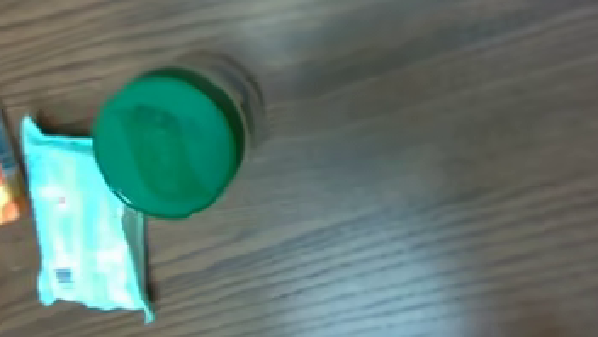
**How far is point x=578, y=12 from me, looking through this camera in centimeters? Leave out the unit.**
28.9

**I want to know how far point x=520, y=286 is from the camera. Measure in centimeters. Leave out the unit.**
33.4

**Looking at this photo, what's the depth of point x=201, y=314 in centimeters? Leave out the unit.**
35.6

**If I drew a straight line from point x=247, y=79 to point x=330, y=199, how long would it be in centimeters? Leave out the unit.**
8.6

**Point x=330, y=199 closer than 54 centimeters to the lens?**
yes

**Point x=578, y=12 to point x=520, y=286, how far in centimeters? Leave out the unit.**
15.0

